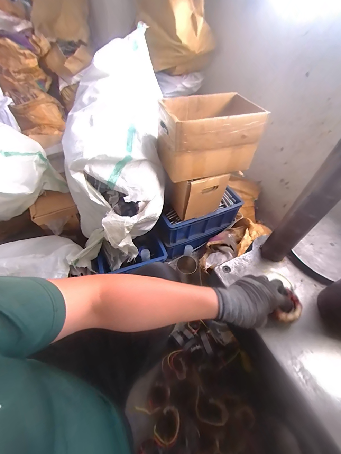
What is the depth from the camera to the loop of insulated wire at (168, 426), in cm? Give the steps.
Edge pixels: (171, 405), (162, 446)
Actual span parallel to the image plane ≈ 12.2 cm
Span in the image = √((171 − 162)² + (446 − 405)²) = 42 px
Focal length ≈ 200 px
Depth = focal length × actual span / span in the image = 200 × 12.2 / 42 = 58.1 cm
